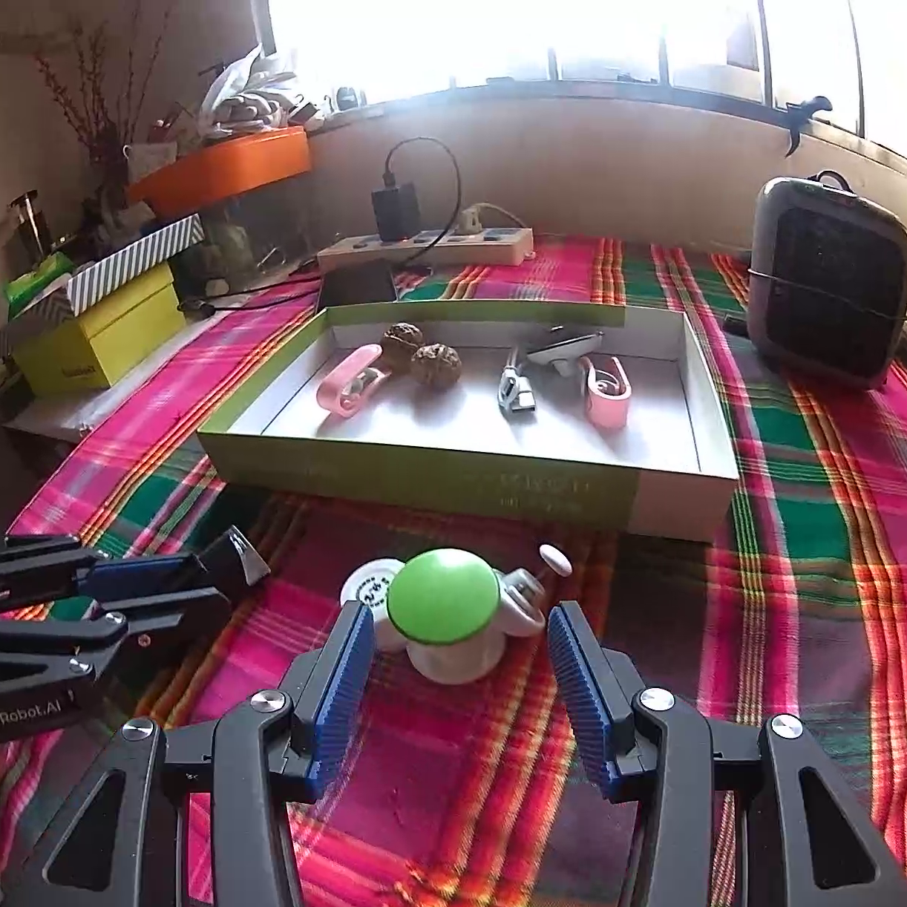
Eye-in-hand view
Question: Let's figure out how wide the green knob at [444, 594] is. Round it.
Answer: 3cm

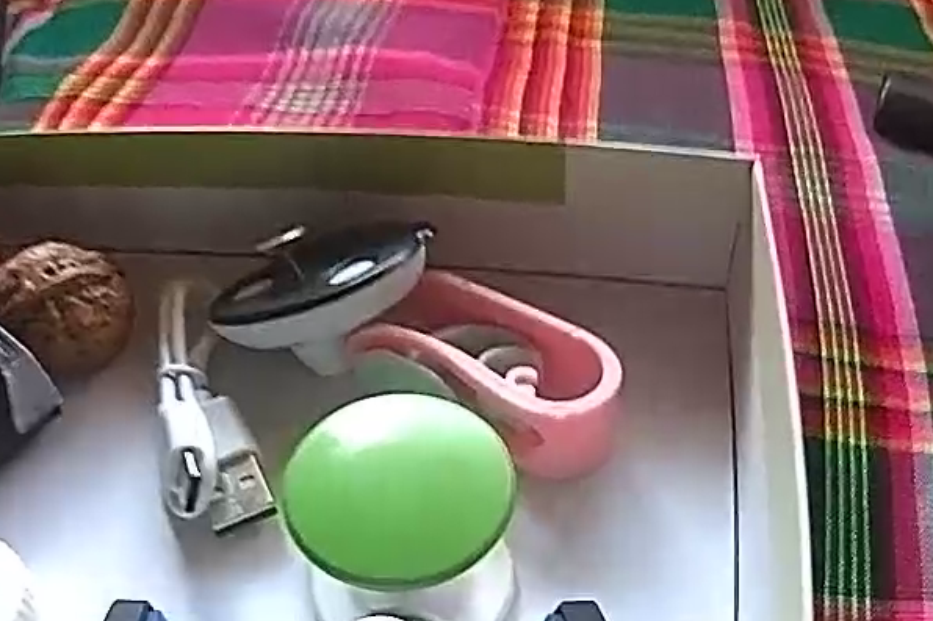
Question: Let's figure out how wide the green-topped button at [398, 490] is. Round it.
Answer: 3cm

